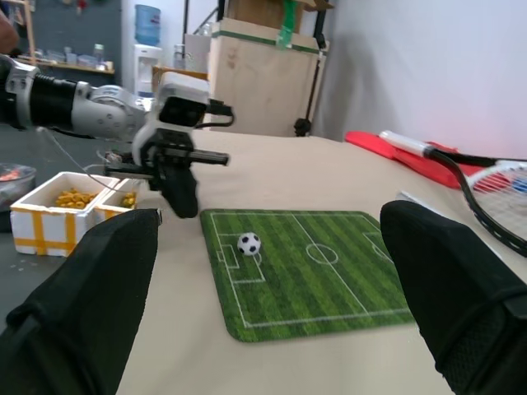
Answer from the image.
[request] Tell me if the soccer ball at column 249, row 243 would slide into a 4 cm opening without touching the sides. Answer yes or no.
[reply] yes
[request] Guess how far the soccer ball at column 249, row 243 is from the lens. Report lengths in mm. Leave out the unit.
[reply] 302
